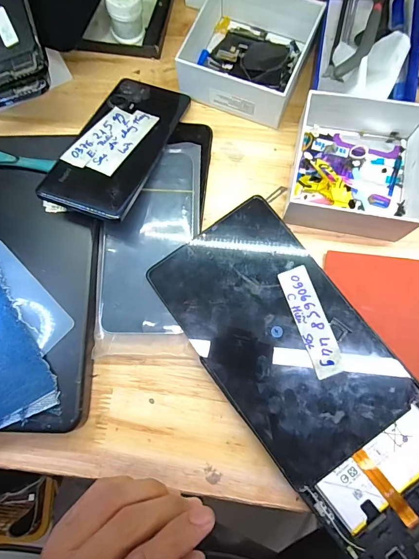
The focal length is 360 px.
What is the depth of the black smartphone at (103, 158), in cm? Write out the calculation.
Opposite edges: (150, 85), (75, 211)
Real span across the line of sight ≈ 12.8 cm
Span in the image = √((150 − 75)² + (211 − 85)²) = 147 px
Distance from the camera = focal length × real span ÷ span in the image = 360 × 12.8 ÷ 147 = 31.3 cm
